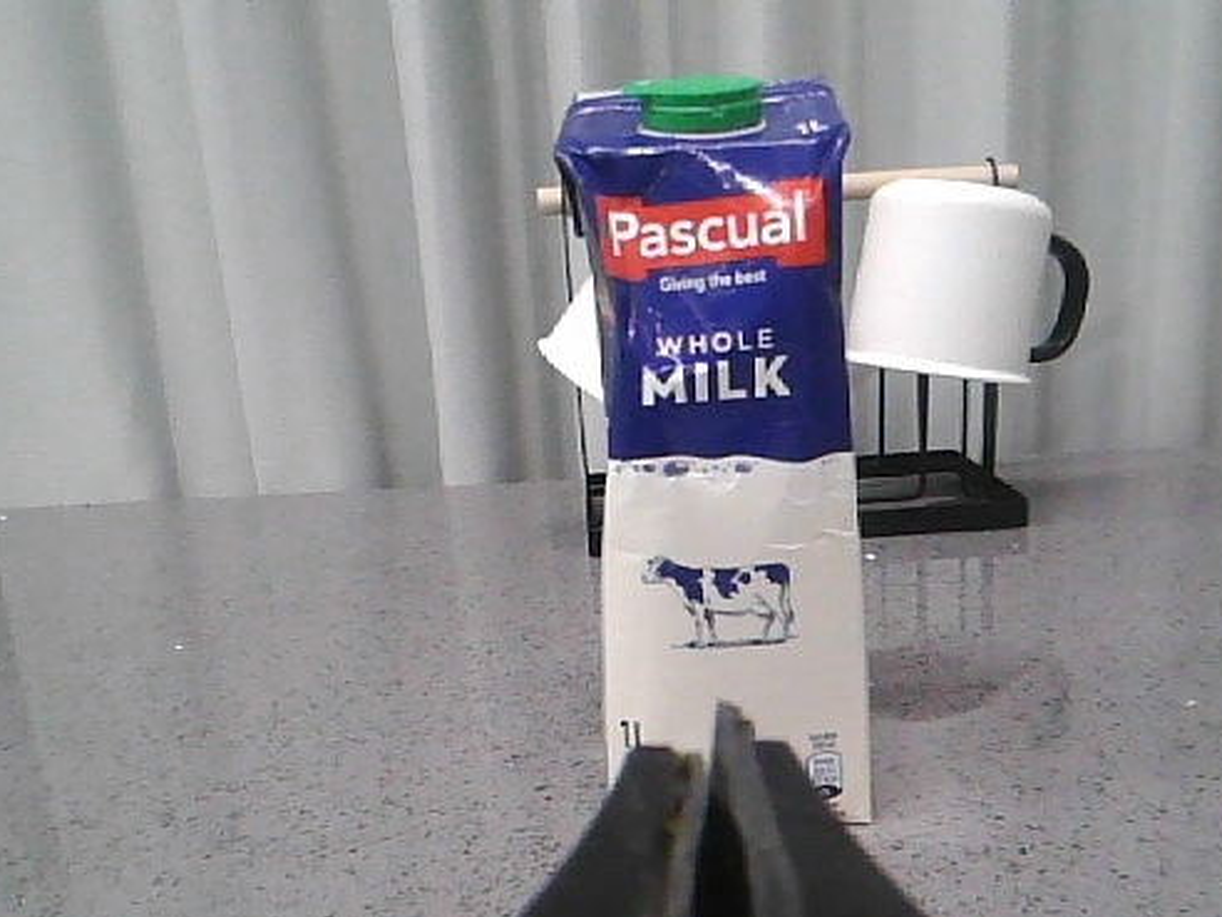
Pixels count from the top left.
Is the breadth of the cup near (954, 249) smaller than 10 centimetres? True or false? True
